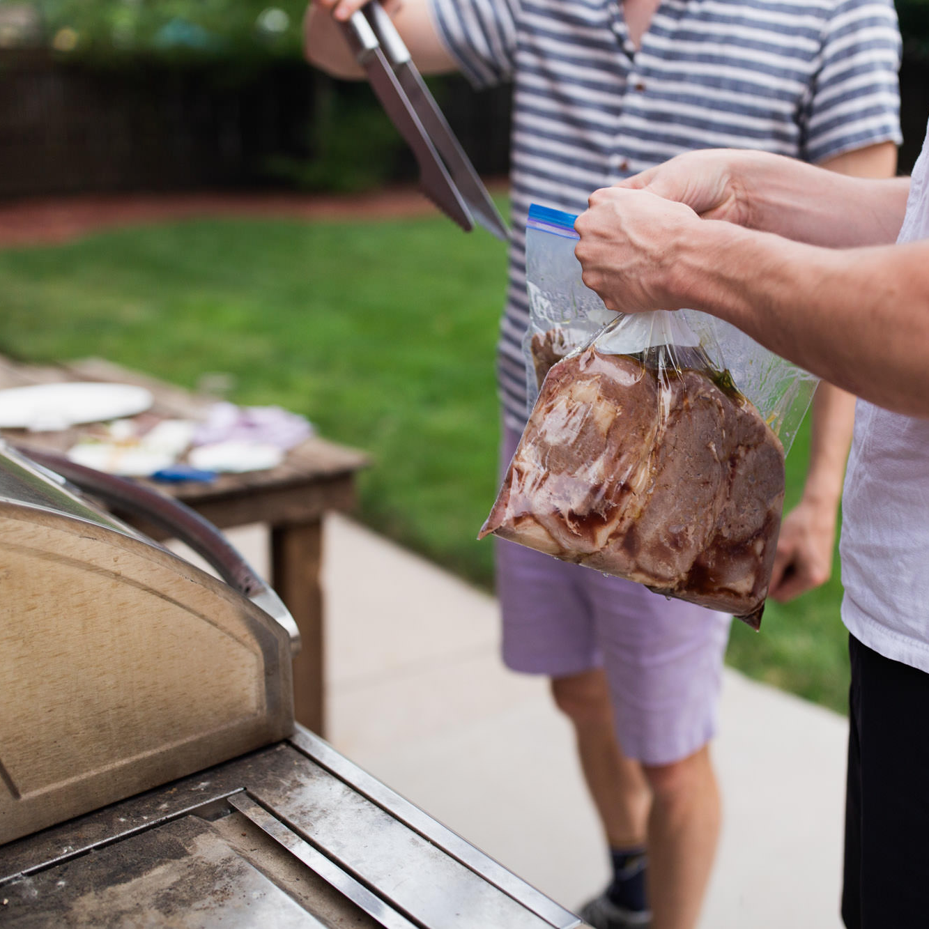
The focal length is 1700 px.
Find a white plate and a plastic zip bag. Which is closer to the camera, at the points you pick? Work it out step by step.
White plate: pixel (58, 405), depth: about 225.6 cm
Plastic zip bag: pixel (647, 440), depth: about 123.1 cm
Compare the depths: 123.1 < 225.6
Closer to the camera: plastic zip bag
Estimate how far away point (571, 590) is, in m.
1.813
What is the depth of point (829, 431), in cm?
170.0
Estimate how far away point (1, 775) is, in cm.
117.0
